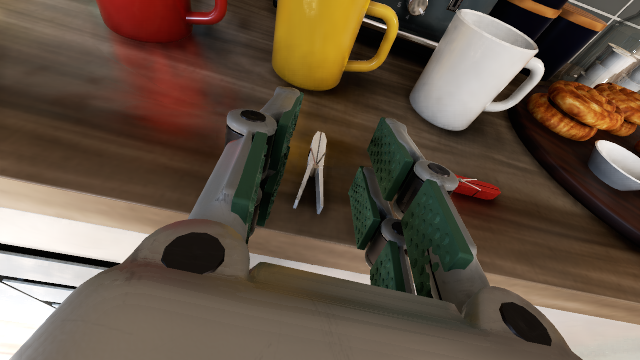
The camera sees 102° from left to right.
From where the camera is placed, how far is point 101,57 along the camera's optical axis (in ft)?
0.70

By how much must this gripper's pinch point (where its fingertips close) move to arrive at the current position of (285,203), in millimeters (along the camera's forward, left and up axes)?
(44, 27, -24)

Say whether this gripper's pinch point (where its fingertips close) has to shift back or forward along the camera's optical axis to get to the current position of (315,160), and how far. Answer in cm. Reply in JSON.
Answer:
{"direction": "forward", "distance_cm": 6.2}

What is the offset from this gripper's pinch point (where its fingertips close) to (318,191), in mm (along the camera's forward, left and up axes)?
(49, 5, -16)

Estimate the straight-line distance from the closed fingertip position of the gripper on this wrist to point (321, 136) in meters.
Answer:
0.09

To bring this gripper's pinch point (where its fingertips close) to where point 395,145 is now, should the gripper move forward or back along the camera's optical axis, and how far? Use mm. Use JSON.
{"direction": "back", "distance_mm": 22}

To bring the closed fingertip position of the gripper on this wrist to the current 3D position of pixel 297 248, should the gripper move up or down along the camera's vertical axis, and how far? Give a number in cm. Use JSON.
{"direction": "down", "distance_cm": 5.4}

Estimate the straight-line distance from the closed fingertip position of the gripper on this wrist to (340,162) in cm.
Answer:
8.3

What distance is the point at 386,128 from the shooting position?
4.80 inches

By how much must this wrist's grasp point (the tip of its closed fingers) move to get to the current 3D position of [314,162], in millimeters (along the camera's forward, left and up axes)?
(60, 8, 4)

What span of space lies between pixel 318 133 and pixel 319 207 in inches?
2.73

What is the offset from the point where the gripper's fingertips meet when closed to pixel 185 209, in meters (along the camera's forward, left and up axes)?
(0.024, 0.083, -0.026)

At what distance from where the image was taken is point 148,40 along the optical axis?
237 millimetres

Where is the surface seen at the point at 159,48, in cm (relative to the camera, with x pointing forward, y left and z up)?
(24.2, 14.9, 12.2)

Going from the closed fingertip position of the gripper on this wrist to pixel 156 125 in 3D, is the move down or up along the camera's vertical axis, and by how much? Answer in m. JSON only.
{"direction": "up", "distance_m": 0.031}

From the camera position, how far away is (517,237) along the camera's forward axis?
21.0cm

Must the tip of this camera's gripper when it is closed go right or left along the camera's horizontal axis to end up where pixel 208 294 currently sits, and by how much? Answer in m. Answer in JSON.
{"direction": "left", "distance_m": 0.018}

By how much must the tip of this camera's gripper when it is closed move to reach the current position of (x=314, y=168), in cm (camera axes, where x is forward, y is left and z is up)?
(5.7, 0.8, 0.0)
